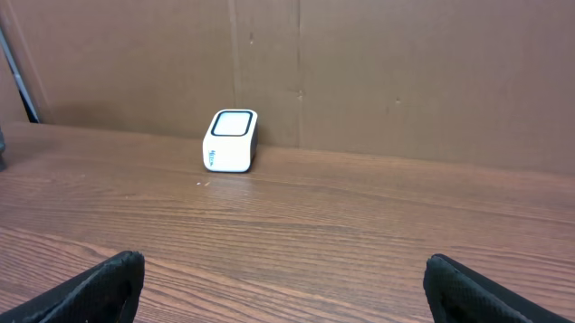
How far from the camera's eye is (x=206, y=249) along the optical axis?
0.366 meters

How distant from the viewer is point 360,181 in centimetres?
51.3

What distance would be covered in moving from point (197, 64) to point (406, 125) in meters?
0.455

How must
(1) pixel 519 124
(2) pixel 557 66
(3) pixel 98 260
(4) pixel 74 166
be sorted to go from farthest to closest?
(4) pixel 74 166 → (1) pixel 519 124 → (2) pixel 557 66 → (3) pixel 98 260

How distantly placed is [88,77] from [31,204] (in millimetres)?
425

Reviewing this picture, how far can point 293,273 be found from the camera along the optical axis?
1.080 ft

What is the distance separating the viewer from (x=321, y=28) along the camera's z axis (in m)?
0.536

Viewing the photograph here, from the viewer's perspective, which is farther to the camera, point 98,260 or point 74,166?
point 74,166

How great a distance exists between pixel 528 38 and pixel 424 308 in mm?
446

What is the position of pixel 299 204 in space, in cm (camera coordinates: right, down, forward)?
(1.8, 6.5, 45.4)

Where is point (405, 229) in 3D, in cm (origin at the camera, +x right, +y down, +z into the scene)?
(15.8, 9.1, 39.4)

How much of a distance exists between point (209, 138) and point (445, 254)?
40.8 cm

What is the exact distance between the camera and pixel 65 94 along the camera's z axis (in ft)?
2.641

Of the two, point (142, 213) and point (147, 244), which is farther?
point (142, 213)

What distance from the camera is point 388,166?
0.566 meters

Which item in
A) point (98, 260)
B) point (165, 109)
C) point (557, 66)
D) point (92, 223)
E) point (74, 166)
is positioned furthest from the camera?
point (165, 109)

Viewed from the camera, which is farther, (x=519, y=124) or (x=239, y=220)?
(x=519, y=124)

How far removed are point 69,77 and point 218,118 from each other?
0.509m

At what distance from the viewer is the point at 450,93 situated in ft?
1.700

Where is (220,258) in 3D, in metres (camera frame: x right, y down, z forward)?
(-0.080, 0.116, 0.353)

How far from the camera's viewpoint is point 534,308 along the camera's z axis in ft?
0.199

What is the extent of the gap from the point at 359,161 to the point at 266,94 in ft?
0.782

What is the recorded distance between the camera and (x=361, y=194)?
0.476 meters
